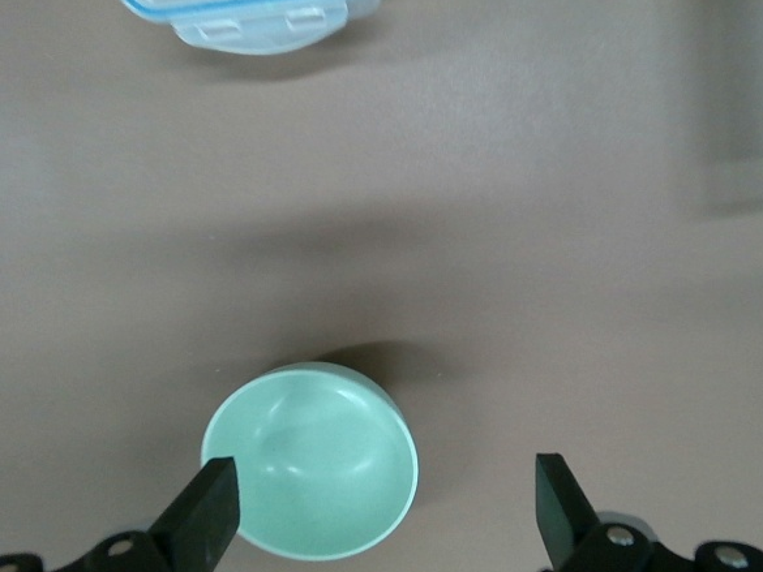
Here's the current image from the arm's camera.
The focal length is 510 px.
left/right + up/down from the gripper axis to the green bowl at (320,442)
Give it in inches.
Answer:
2.3 in to the left, 3.0 in down
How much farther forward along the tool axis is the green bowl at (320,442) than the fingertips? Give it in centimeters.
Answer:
~18.6 cm
